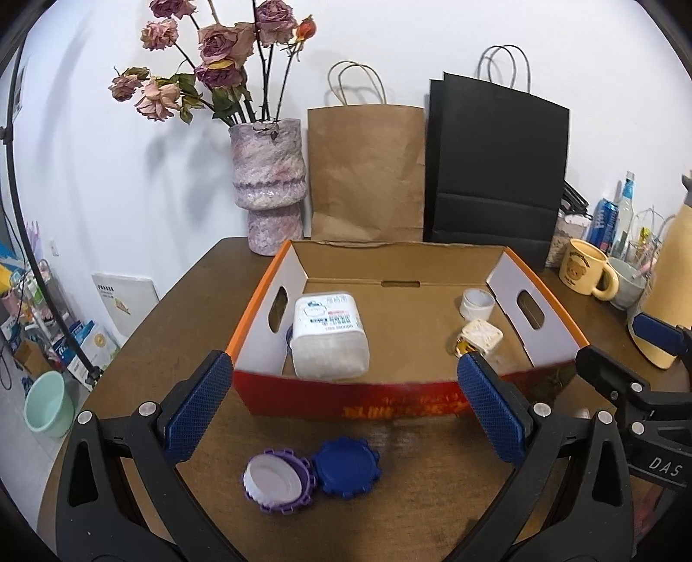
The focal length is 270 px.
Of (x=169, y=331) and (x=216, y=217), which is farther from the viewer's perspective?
(x=216, y=217)

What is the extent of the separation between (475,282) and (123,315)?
116.6 cm

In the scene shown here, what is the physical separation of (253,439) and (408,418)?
135 millimetres

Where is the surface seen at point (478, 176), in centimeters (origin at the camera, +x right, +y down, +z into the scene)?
(21.2, -15.4, 36.0)

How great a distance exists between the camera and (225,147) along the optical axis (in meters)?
0.47

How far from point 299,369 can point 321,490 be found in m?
0.10

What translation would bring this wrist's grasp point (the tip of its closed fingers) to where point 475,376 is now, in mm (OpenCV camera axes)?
(50, 5, -43)

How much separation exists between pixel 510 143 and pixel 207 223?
0.64 meters

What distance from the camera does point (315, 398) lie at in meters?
0.18

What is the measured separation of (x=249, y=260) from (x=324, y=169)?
0.21 m

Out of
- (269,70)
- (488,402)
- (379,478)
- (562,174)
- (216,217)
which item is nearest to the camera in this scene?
(488,402)

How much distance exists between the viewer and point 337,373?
0.702ft

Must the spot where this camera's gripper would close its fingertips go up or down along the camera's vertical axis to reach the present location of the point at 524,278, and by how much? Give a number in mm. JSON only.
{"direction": "up", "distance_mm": 29}

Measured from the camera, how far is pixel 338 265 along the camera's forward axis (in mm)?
377

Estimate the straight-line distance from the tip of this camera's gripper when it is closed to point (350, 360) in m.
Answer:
0.09

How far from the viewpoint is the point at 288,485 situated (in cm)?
13.6

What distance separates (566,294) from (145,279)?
108.1 cm

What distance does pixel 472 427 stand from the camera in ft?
0.62

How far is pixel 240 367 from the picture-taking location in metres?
0.19

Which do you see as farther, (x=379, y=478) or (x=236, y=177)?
(x=236, y=177)

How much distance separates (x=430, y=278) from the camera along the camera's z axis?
0.38 metres

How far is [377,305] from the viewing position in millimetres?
343

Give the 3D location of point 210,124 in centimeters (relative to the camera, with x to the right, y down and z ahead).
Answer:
(-28.2, -31.7, 44.7)

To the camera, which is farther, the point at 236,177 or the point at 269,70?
the point at 236,177

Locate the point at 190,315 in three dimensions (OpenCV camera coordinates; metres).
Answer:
(-0.213, 0.058, 0.323)

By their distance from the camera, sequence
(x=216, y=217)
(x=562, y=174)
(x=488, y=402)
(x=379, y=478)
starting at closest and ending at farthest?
(x=488, y=402)
(x=379, y=478)
(x=562, y=174)
(x=216, y=217)

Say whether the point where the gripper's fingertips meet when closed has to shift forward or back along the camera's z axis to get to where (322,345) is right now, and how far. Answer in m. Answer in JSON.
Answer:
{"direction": "forward", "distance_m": 0.081}
